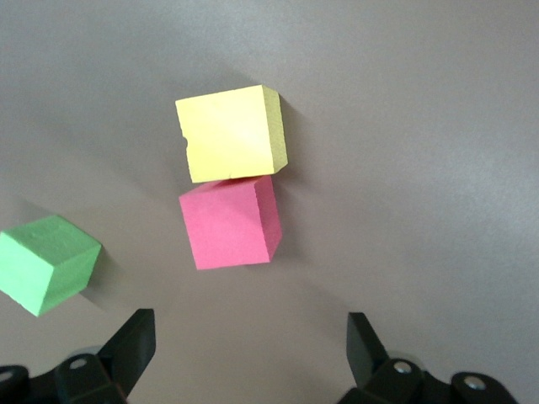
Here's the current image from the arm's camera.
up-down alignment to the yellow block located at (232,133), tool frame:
up: 106 millimeters
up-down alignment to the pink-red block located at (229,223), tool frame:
up: 43 millimeters
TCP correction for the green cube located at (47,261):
left: 188 millimeters, then up: 3 millimeters
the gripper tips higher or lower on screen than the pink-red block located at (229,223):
lower
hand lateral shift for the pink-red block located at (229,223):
left: 21 millimeters
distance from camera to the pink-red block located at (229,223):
238 millimeters
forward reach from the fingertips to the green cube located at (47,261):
121 millimeters
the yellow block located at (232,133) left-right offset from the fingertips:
left: 17 millimeters
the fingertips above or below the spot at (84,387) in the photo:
above
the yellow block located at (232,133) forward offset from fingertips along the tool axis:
67 millimeters
